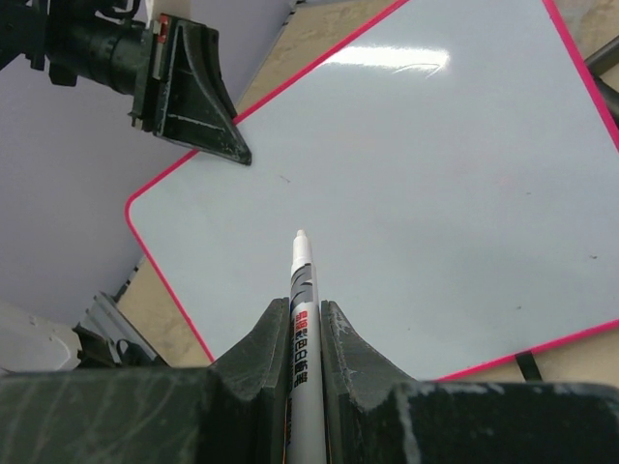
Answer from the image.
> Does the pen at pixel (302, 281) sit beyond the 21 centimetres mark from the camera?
No.
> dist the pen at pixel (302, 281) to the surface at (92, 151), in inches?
29.0 inches.
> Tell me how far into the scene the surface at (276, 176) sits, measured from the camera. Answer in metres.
0.364 metres.
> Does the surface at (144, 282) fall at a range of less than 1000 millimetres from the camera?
Yes.
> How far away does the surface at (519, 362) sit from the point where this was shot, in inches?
14.0 inches.
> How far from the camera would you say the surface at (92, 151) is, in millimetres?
752 millimetres.
